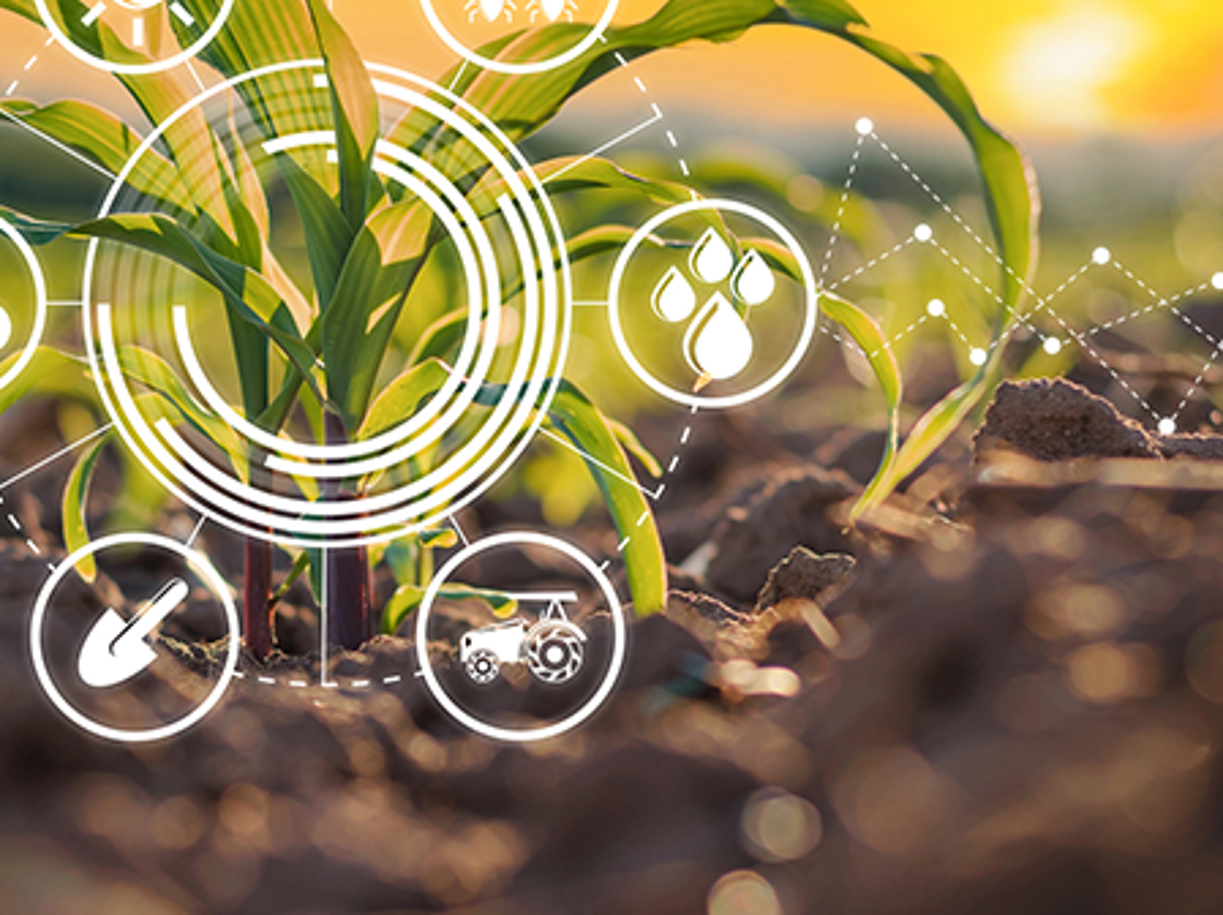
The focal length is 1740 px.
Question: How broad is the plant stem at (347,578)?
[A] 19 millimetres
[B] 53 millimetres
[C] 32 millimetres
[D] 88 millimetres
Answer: A

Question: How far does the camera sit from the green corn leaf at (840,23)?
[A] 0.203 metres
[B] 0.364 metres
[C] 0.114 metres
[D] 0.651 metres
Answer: D

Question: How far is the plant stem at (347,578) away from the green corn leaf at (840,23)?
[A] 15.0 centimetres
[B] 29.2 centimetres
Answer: B

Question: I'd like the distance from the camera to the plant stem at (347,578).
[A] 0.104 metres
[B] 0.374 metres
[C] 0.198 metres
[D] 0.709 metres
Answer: D

